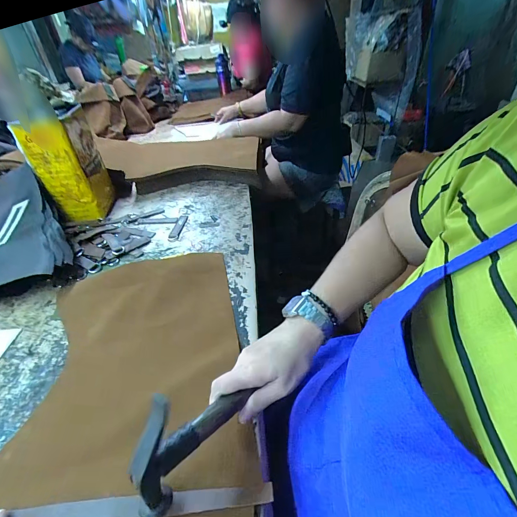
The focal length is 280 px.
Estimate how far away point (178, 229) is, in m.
0.679
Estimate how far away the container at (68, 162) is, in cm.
70.5
